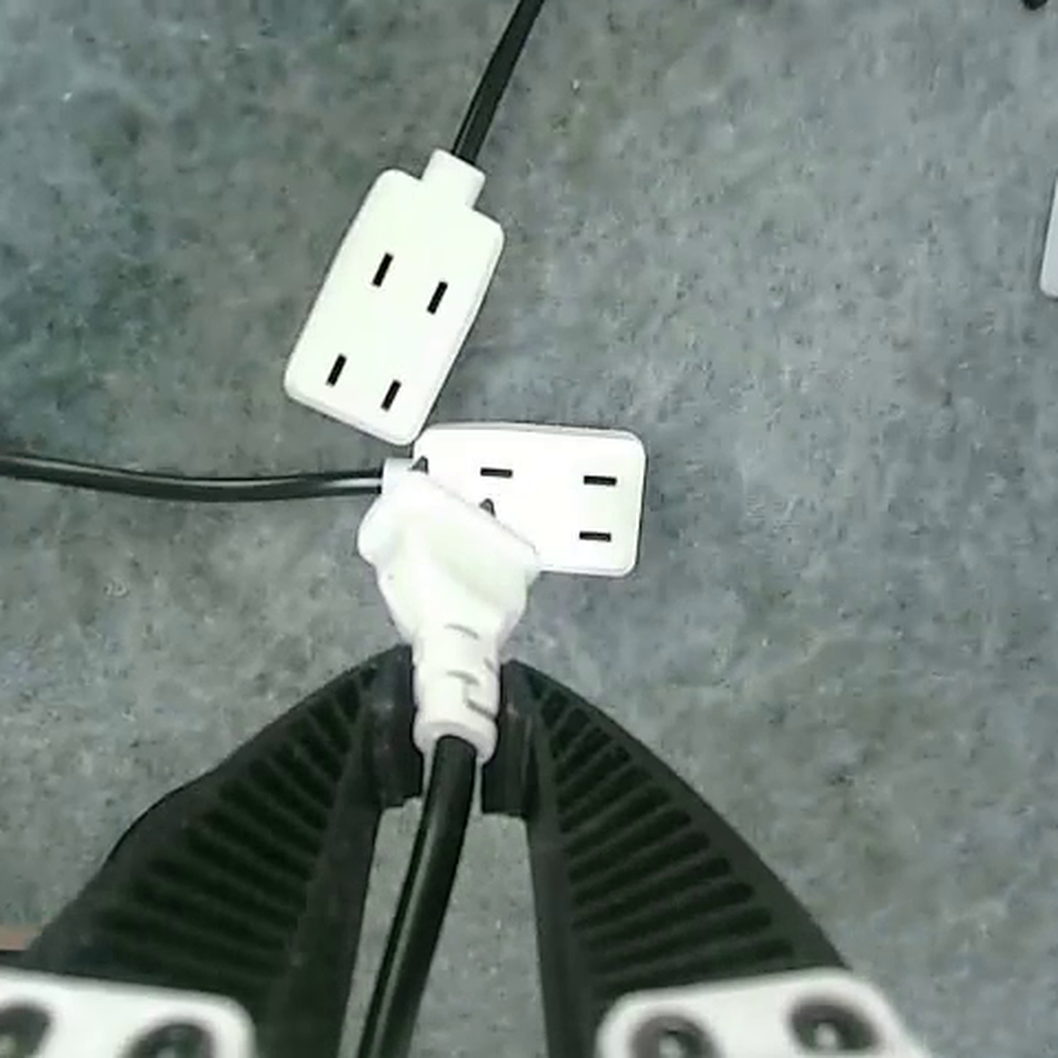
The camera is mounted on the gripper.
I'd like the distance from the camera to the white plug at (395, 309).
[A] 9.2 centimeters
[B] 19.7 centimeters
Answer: B
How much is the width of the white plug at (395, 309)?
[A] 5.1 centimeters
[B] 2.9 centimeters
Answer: B
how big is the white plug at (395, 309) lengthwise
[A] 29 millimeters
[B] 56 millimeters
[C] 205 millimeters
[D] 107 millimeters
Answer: B
